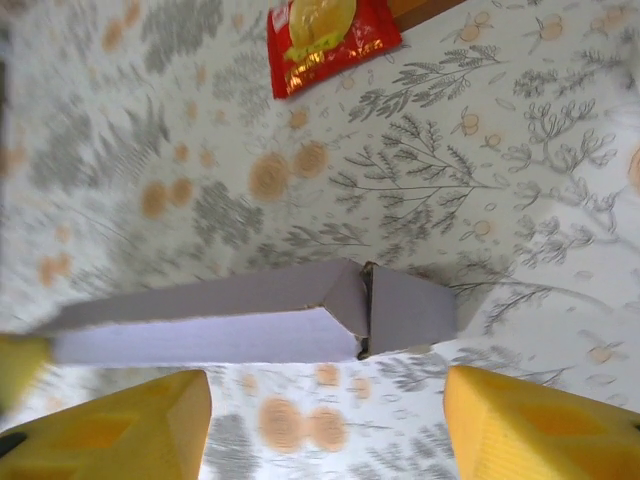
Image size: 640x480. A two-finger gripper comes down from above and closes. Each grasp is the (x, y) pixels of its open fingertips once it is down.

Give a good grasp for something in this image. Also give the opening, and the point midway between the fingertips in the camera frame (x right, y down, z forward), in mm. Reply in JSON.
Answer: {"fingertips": [[181, 264], [182, 385]], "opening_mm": 59, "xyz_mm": [-69, 41, 192]}

